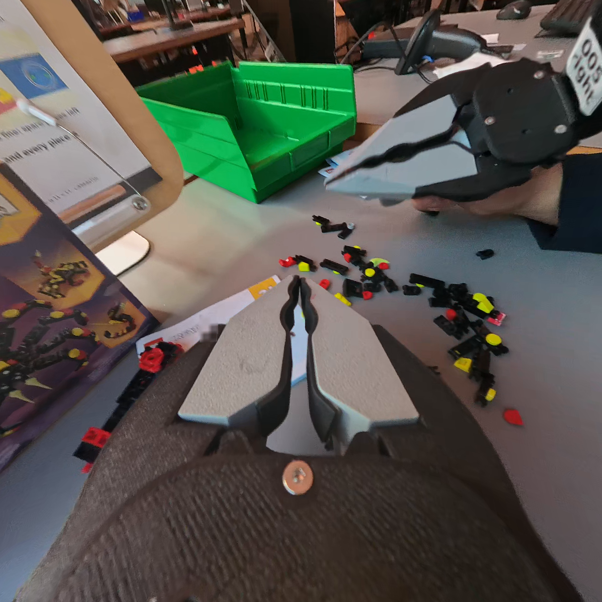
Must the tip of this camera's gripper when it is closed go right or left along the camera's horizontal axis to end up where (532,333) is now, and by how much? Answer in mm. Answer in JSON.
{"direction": "right", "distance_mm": 169}

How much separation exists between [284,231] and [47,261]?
0.20m

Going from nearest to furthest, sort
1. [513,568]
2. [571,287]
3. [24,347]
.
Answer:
[513,568]
[24,347]
[571,287]

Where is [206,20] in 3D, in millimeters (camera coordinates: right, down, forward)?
(-1228, -3645, 3282)

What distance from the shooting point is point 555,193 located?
21.9 cm

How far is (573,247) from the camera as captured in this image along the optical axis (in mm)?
227

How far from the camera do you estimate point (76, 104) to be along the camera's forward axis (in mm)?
206

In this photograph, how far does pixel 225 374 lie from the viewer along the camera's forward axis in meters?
0.08

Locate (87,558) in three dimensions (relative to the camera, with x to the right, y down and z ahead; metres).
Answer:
(-0.034, 0.041, 0.040)

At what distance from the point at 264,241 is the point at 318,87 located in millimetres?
277

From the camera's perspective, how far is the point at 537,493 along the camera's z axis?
130 millimetres

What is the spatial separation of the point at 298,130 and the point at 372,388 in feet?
1.63

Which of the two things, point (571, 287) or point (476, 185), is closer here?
point (476, 185)

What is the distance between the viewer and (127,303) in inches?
7.61

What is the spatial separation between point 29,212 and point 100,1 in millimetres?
6718

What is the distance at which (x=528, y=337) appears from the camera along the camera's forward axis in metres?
0.18

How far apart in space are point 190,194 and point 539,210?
1.369 feet

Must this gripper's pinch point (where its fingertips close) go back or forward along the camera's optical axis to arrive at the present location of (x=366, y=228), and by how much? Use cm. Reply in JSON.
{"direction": "forward", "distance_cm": 12.9}

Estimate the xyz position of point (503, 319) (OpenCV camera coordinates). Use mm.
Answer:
(155, 15, 193)

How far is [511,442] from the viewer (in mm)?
144

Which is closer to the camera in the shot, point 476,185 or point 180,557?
point 180,557

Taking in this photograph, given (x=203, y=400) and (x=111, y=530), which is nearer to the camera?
(x=111, y=530)

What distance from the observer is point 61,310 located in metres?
0.16

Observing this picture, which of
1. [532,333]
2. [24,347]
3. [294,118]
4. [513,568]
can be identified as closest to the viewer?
[513,568]

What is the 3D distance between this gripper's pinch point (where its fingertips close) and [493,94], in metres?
0.18

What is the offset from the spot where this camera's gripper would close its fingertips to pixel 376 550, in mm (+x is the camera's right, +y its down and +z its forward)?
(13, 56, -111)

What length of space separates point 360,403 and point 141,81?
2295 mm
